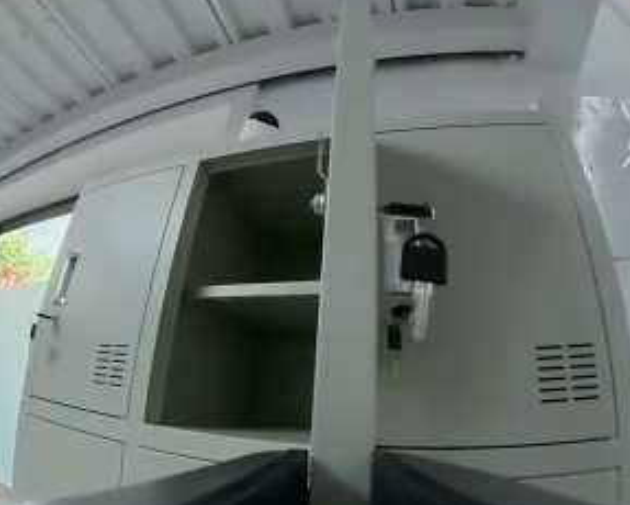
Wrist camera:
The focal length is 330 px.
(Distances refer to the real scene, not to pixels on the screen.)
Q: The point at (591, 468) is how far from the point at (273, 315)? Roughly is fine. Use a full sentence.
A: The straight-line distance between the point at (273, 315) and the point at (591, 468) is 498 mm.
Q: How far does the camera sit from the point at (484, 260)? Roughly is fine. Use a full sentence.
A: Along the camera's viewing axis, the point at (484, 260) is 351 mm out.
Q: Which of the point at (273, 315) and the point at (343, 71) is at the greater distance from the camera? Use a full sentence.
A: From the camera's viewpoint, the farther of the point at (273, 315) and the point at (343, 71) is the point at (273, 315).
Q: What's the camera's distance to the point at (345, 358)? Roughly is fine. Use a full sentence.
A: The z-distance from the camera to the point at (345, 358) is 113 mm.
